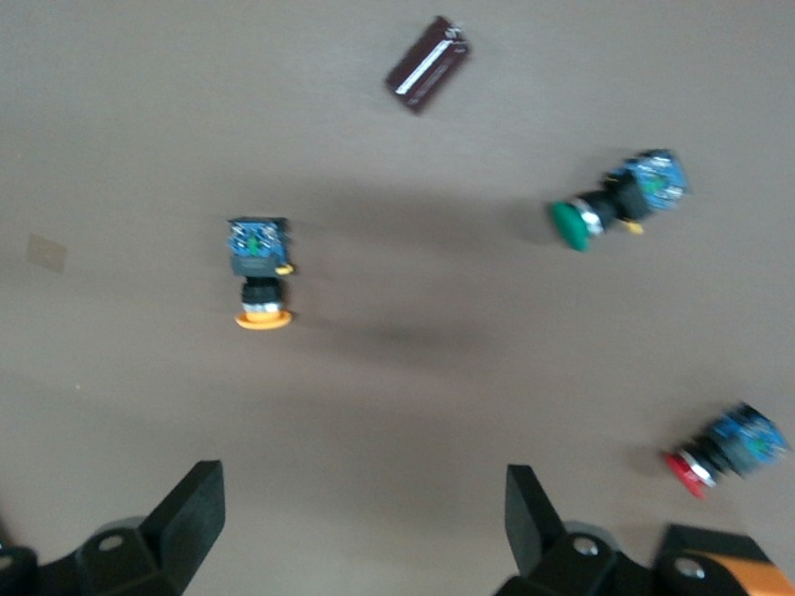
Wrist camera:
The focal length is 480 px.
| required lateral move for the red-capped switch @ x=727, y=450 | right |
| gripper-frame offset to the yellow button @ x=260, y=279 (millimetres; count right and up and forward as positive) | -88, +53, +190 |
